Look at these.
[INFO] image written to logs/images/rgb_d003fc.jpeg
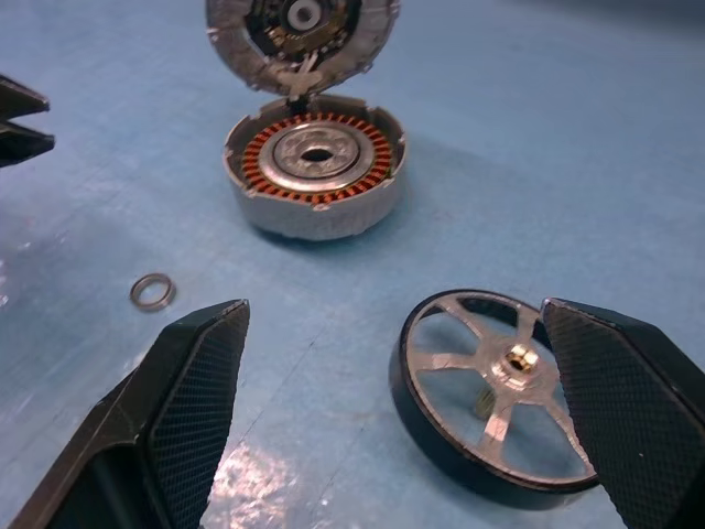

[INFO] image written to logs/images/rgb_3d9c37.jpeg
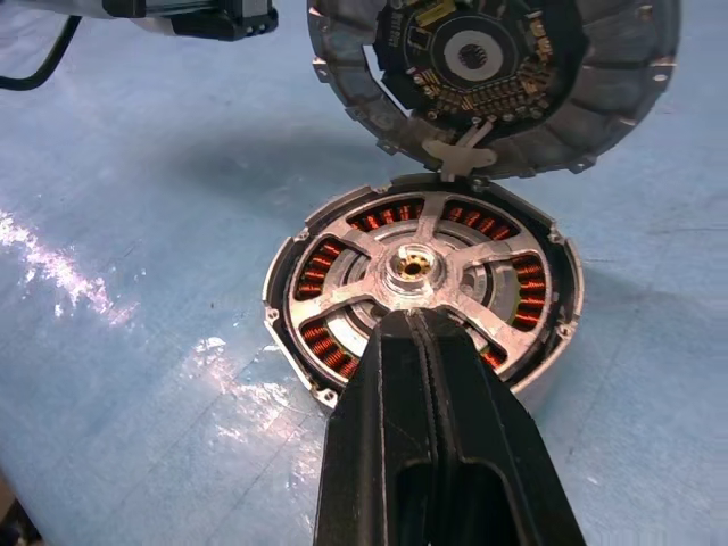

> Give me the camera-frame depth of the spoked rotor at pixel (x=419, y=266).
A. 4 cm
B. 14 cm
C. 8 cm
B. 14 cm
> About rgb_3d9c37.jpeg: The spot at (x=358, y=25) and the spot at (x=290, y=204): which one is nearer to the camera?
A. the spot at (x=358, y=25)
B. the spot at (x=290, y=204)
A. the spot at (x=358, y=25)
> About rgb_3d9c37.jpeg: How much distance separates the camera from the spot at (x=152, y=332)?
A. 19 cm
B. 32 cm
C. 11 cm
A. 19 cm
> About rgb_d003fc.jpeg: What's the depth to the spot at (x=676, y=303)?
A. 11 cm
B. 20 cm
B. 20 cm
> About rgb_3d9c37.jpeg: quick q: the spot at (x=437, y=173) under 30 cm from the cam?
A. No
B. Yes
B. Yes
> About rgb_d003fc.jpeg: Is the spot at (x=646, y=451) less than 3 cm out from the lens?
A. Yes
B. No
B. No
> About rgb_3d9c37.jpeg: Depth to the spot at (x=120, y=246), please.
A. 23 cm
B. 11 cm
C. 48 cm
A. 23 cm
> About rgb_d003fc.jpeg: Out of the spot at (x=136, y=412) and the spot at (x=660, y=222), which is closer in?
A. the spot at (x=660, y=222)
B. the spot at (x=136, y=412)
B. the spot at (x=136, y=412)
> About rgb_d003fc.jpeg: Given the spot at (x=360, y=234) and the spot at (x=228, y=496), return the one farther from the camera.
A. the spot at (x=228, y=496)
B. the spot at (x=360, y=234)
B. the spot at (x=360, y=234)
